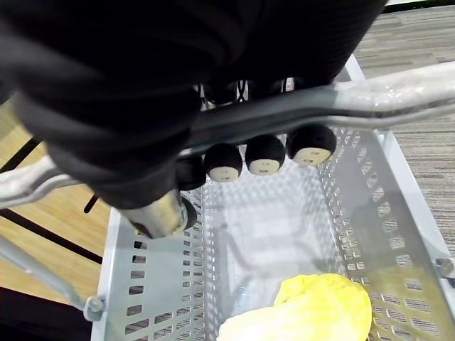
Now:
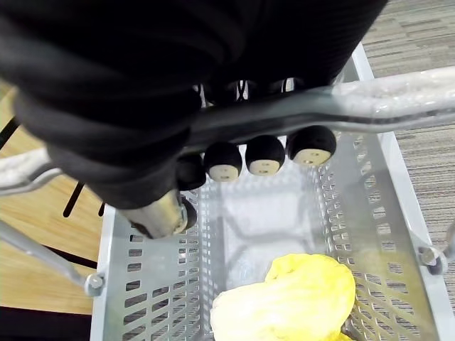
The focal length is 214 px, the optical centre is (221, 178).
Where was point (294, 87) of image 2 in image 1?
on the gripper
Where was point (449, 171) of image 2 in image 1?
out of view
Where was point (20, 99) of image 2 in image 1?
on the gripper
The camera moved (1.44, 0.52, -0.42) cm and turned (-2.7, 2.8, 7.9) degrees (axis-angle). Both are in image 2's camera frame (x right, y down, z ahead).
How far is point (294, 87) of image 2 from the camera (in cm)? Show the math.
In image 1: it moves with the camera, so can't triangulate
Estimated depth: about 8.1 cm
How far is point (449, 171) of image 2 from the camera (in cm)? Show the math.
In image 1: out of view, so can't triangulate
Estimated depth: about 49.3 cm
